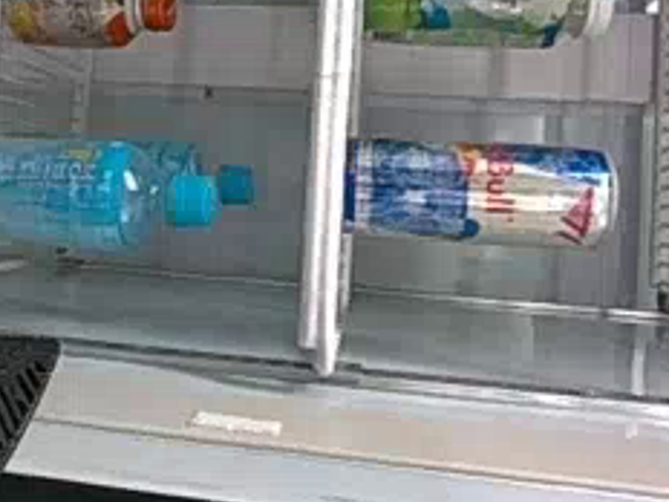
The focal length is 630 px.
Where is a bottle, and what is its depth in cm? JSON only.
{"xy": [76, 194], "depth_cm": 34.7}
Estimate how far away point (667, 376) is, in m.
0.34
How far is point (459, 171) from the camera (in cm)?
31.1
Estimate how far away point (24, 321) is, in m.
0.38
